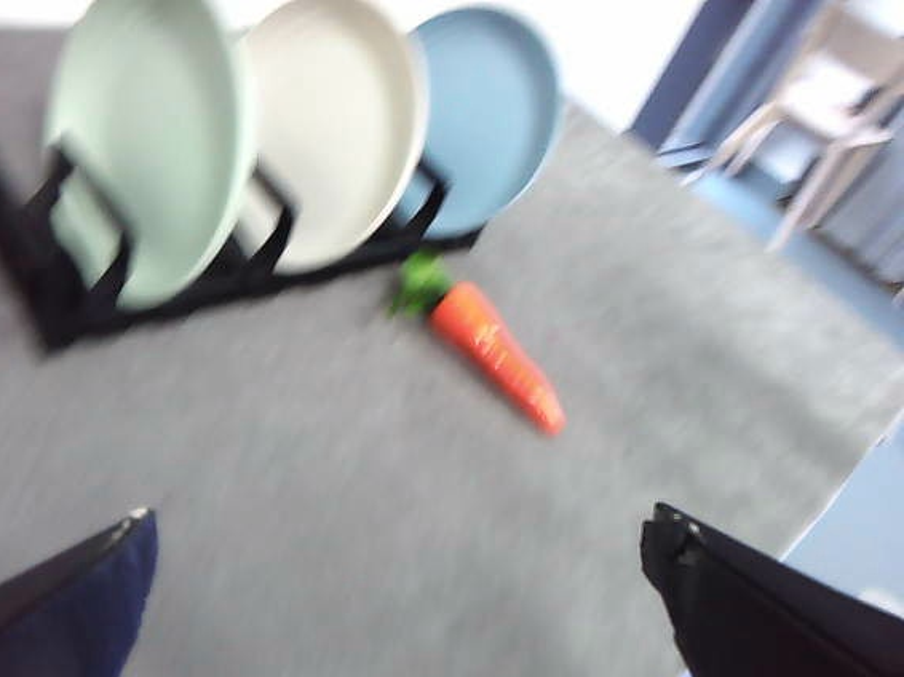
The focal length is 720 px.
Input: Give the horizontal offset in the image from the fingertips to the rack near column 59, row 288. Use centimetres.
Output: left 21.4 centimeters
Input: How far in front of the tool tip does the rack near column 59, row 288 sit along the tool axis, ignoring sideways offset? Use centimetres.
Output: 33.0 centimeters
